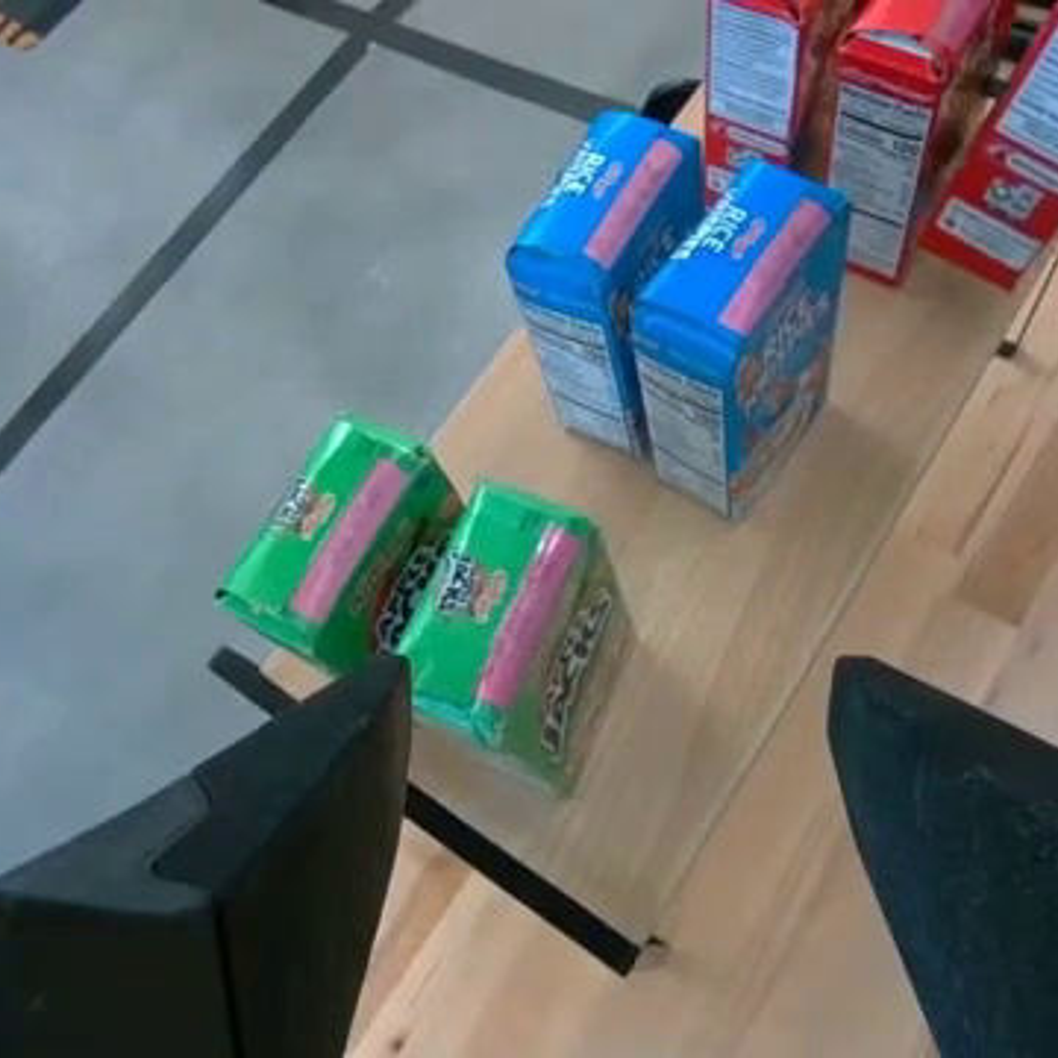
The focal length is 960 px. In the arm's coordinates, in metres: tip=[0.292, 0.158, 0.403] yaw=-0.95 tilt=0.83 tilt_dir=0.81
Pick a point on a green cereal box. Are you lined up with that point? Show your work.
Green cereal box: pixel (327, 577)
Spot straight below the gripper: (738, 939)
Offset right in the image ≈ -0.106 m
Offset up in the image ≈ 0.086 m
Image right, in the arm's axes = (cos(yaw), sin(yaw)) = (cos(-0.95), sin(-0.95)) = (0.582, -0.813)
Image up, in the arm's axes = (-sin(yaw), cos(yaw)) = (0.813, 0.582)
Move = offset right × image right + offset up × image up = -0.106 × (0.582, -0.813) + 0.086 × (0.813, 0.582) = (0.008, 0.136) m
Target = tip + move = (0.292, 0.158) + (0.008, 0.136) = (0.300, 0.294) m
Length of the move = √(0.008² + 0.136²) = 0.136 m
Lined up (within 0.02 m)? 0.136 ≥ 0.02, so no
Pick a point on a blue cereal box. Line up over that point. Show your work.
Blue cereal box: pixel (739, 304)
Spot straight below the gripper: (738, 939)
Offset right in the image ≈ 0.023 m
Offset up in the image ≈ 0.166 m
Image right, in the arm's axes = (cos(yaw), sin(yaw)) = (cos(-0.95), sin(-0.95)) = (0.582, -0.813)
Image up, in the arm's axes = (-sin(yaw), cos(yaw)) = (0.813, 0.582)
Move = offset right × image right + offset up × image up = 0.023 × (0.582, -0.813) + 0.166 × (0.813, 0.582) = (0.148, 0.078) m
Target = tip + move = (0.292, 0.158) + (0.148, 0.078) = (0.440, 0.236) m
Length of the move = √(0.148² + 0.078²) = 0.167 m
Already lined up (within 0.02 m)? 0.167 ≥ 0.02, so no
